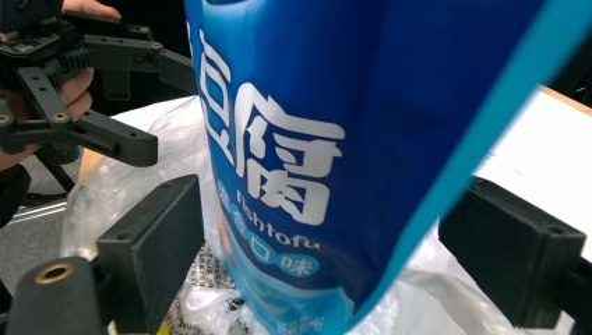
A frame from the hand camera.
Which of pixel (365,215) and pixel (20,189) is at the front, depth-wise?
pixel (365,215)
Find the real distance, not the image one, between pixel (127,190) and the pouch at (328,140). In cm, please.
20.6 cm
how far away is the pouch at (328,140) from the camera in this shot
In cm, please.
7.1 cm
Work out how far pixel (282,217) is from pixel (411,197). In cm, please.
4.0 cm
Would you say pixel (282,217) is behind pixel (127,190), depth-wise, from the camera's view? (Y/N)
N
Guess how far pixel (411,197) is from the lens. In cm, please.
6.6 cm
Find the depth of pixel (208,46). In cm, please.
9.3 cm
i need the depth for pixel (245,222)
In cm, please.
11.1 cm
